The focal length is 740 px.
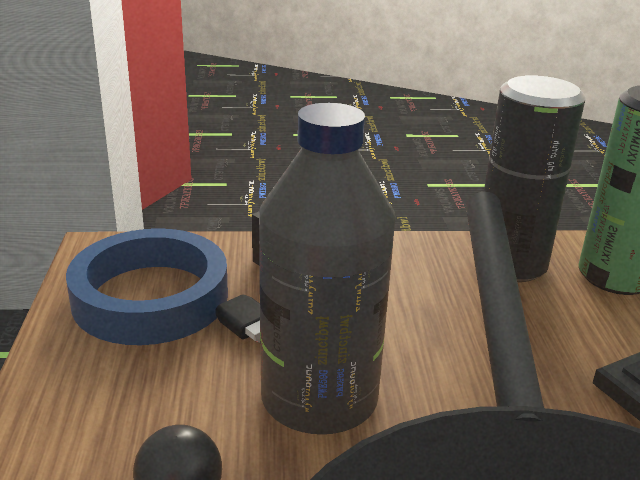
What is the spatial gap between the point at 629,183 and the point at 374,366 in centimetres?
21.5

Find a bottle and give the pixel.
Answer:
(324,278)

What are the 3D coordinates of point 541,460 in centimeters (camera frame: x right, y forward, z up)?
(10.2, 34.1, -10.1)

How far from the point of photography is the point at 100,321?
1.448ft

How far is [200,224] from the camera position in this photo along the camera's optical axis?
192.0 cm

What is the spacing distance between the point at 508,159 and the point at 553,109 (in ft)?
0.142

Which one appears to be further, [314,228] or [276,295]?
[276,295]

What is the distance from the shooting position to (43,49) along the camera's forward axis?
1300 millimetres

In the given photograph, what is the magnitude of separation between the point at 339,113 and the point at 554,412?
16.9 centimetres

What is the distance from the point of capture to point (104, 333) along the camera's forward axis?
1.460 feet

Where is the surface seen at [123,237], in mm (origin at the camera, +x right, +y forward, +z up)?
(-134, 508, 2)

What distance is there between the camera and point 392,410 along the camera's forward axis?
1.324 feet

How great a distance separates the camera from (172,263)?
519mm

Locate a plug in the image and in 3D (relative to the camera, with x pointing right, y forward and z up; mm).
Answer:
[241, 316], at (-48, 455, -47)

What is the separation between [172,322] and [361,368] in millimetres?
131

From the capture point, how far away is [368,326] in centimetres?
36.1

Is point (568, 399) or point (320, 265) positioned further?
point (568, 399)

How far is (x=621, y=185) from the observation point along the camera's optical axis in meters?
0.474

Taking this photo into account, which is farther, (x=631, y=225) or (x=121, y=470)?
(x=631, y=225)
